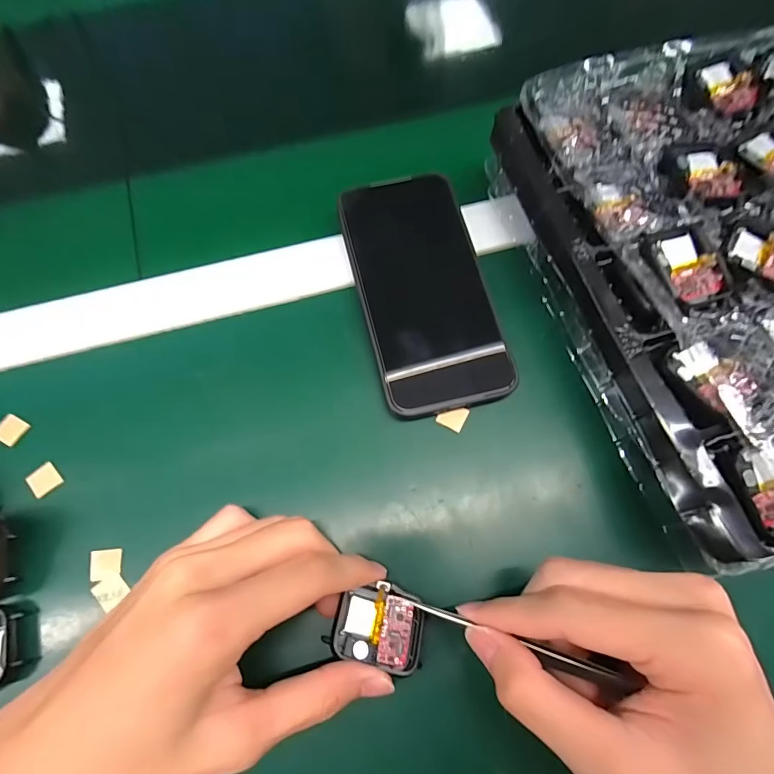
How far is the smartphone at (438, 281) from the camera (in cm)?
25.7
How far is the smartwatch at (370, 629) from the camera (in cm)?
19.8
